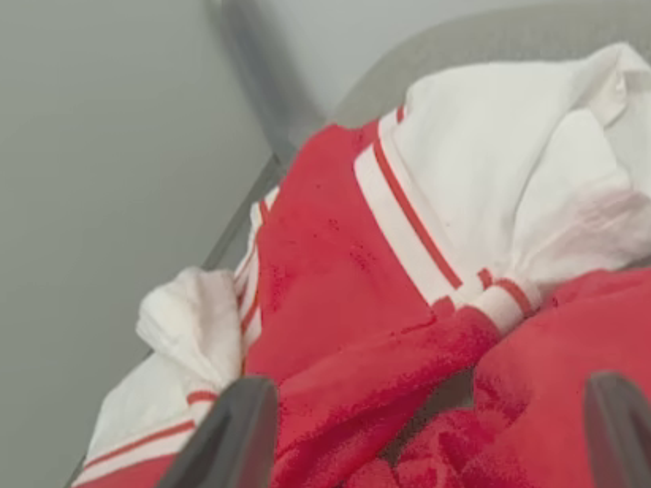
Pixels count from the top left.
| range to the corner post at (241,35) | 70 centimetres |
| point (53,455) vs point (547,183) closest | point (547,183) |
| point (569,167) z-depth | 25 centimetres |
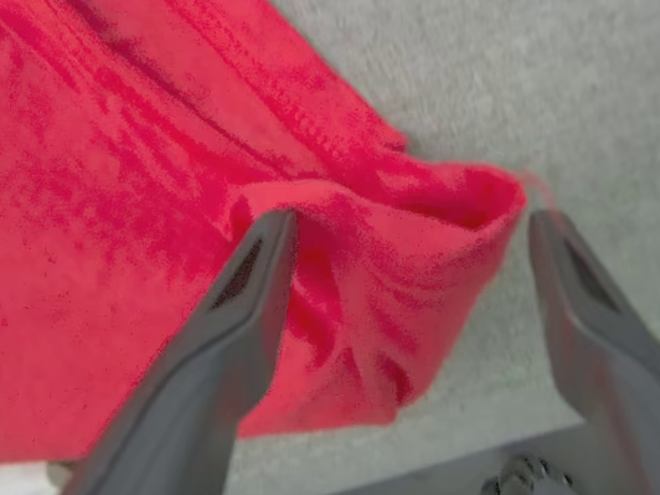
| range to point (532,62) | 13 centimetres |
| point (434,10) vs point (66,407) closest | point (434,10) |
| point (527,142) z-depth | 13 centimetres |
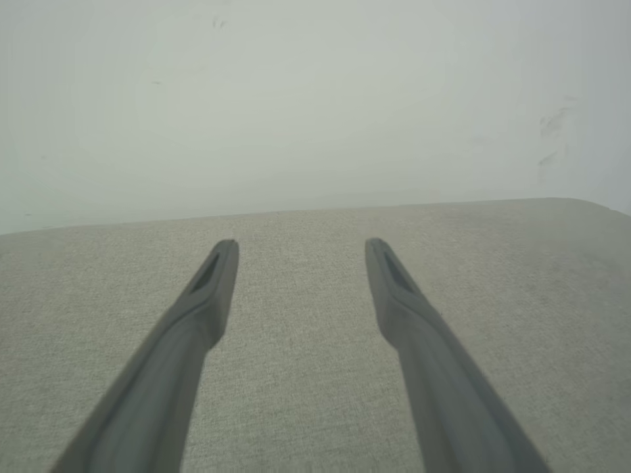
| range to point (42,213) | 57 centimetres |
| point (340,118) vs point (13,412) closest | point (13,412) |
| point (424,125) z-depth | 64 centimetres |
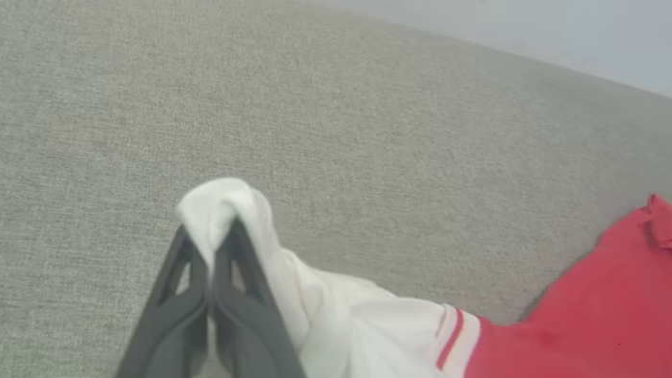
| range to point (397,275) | 24 centimetres |
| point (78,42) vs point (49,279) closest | point (49,279) |
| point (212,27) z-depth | 32 centimetres |
